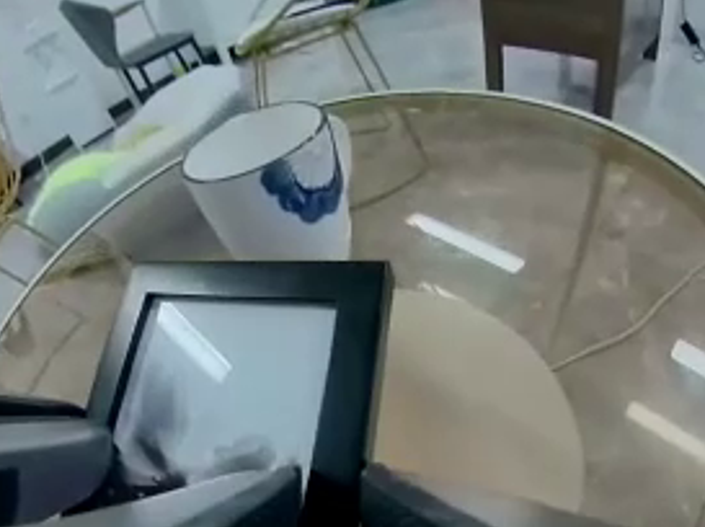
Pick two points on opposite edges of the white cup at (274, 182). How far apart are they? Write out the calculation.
Actual size: about 7.5 cm
Edges: (187, 182), (347, 182)
Apparent size = 347 - 187 = 160 px
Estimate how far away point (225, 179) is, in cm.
15.8
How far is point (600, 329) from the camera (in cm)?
33.9
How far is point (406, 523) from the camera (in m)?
0.081
